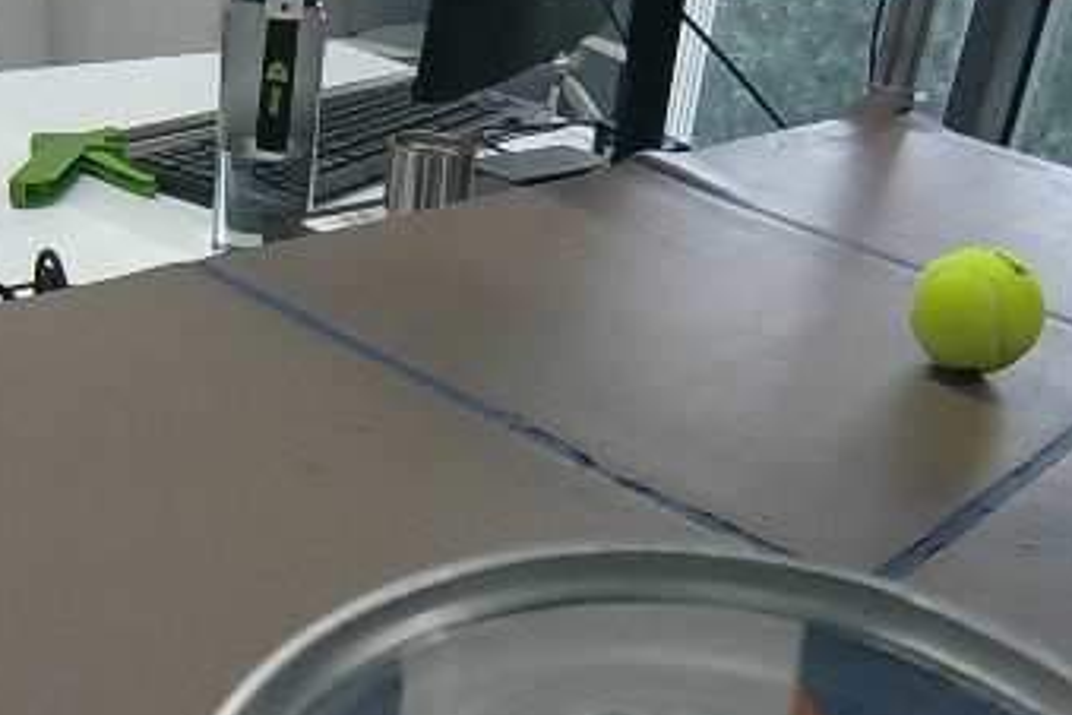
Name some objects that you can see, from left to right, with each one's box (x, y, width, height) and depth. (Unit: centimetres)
1. green plastic clamp: [9, 127, 149, 82]; 113.6 cm
2. black keyboard: [123, 76, 430, 130]; 134.6 cm
3. silver metal can: [386, 130, 88, 85]; 95.5 cm
4. yellow tennis ball: [911, 247, 136, 126]; 74.8 cm

